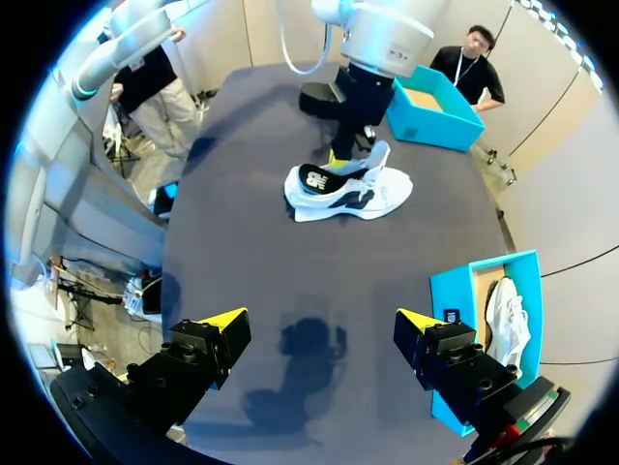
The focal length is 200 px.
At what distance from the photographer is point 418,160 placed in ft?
1.712

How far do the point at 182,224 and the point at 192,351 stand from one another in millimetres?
492

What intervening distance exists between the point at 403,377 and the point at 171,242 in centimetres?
63.6

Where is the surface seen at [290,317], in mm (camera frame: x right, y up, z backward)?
(-65, -157, -382)

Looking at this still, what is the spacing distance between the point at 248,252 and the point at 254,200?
12.7 cm

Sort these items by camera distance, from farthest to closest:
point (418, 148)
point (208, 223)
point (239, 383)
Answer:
point (418, 148), point (208, 223), point (239, 383)

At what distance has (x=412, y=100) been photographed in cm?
62.5

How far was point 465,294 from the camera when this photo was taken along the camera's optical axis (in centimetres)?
28.8

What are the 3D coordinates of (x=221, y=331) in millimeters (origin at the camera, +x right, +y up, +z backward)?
(-42, -39, -71)

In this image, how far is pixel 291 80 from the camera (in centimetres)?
63.2

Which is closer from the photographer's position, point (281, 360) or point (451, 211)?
point (281, 360)

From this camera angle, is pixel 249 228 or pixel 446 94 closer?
pixel 249 228

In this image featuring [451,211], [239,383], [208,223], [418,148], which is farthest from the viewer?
[418,148]

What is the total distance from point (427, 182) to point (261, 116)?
543 mm

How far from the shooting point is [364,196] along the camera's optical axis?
0.398 m

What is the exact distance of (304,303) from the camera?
1.285ft

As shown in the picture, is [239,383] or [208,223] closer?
[239,383]

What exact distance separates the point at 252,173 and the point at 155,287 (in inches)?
31.03

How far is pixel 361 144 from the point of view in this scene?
0.240 metres

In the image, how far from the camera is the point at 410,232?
0.450 m

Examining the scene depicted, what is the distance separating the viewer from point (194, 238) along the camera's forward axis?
0.420 m

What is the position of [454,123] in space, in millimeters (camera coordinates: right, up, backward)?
(389, 340, -442)

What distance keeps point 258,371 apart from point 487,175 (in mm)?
2419
